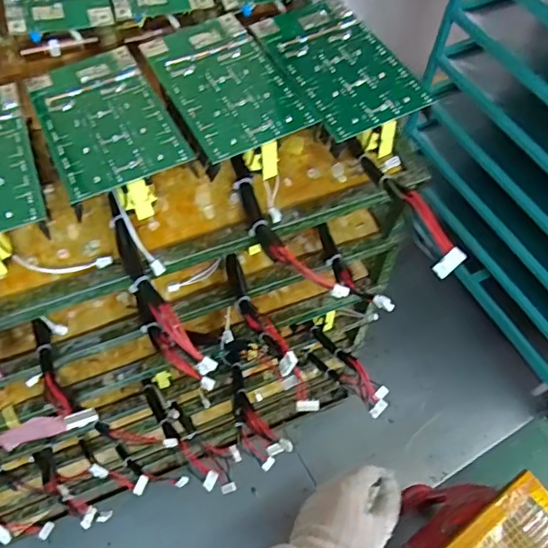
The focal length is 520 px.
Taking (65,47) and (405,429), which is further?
(405,429)

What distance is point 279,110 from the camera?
1.820 ft

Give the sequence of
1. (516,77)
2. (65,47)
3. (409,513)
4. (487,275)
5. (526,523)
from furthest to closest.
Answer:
1. (487,275)
2. (409,513)
3. (516,77)
4. (526,523)
5. (65,47)

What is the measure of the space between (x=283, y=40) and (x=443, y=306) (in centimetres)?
111.3

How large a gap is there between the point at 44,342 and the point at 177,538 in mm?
853

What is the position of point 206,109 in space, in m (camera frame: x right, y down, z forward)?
(-0.073, -0.178, 0.562)

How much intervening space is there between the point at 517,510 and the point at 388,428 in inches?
20.92

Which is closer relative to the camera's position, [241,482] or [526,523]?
[526,523]

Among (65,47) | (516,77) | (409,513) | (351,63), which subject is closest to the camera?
(351,63)

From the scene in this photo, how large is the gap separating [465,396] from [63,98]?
54.37 inches

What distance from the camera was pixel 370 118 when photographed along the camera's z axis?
555 millimetres

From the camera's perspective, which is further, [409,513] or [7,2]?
[409,513]

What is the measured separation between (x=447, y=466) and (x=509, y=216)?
0.663 m

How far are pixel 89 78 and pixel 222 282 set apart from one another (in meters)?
0.287

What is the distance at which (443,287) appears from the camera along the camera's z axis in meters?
1.544

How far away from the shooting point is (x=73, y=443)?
0.912 meters

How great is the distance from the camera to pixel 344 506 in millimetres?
456

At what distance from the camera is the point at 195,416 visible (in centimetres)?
105.0

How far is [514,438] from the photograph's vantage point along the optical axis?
54.80 inches

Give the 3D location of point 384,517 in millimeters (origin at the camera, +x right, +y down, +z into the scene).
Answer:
(99, 219, 462)

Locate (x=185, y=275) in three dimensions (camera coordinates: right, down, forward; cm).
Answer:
(-11.6, 0.2, 67.9)

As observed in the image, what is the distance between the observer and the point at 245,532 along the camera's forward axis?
1.276m

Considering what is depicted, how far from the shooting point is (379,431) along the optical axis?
1353 mm
